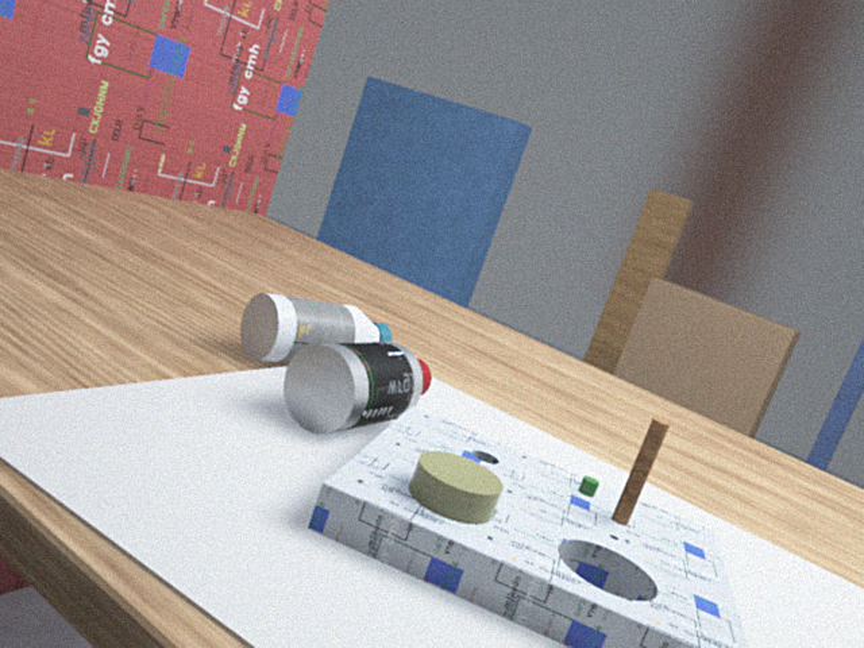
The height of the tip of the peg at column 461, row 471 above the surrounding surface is 1.7 cm.
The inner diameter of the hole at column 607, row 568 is 5.3 cm.
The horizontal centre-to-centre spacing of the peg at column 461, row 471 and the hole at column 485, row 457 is 8.7 cm.
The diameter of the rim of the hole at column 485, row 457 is 1.9 cm.
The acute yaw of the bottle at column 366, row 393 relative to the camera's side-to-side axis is 58°.
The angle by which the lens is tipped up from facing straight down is 79°.
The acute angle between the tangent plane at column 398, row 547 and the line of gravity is 0°.
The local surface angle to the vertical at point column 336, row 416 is 1°.
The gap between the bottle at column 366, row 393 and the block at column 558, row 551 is 0.5 cm.
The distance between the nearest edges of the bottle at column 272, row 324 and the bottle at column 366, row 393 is 4.7 cm.
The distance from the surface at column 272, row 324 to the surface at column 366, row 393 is 13.0 cm.
